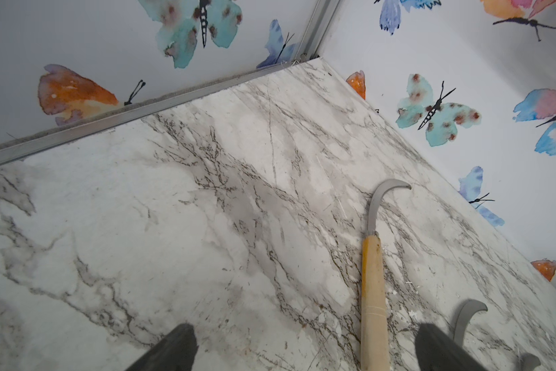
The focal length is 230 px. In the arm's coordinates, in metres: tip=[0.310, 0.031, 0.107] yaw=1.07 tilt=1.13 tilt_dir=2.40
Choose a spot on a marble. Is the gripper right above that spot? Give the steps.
Marble: at (195, 215)
Spot straight below the gripper: (241, 350)
Offset right in the picture ≈ -0.056 m
Offset up in the picture ≈ 0.094 m
Picture right, in the arm's axes = (cos(yaw), sin(yaw)) = (cos(1.07), sin(1.07)) = (0.480, 0.877)
Picture up, in the arm's axes = (-sin(yaw), cos(yaw)) = (-0.877, 0.480)
Move = offset right × picture right + offset up × picture up = -0.056 × (0.480, 0.877) + 0.094 × (-0.877, 0.480) = (-0.109, -0.004) m
New position = tip + move = (0.310, 0.031) + (-0.109, -0.004) = (0.201, 0.027) m
Length of the move = √((-0.109)² + (-0.004)²) = 0.109 m
Lined up (within 0.02 m)? 0.109 ≥ 0.02, so no
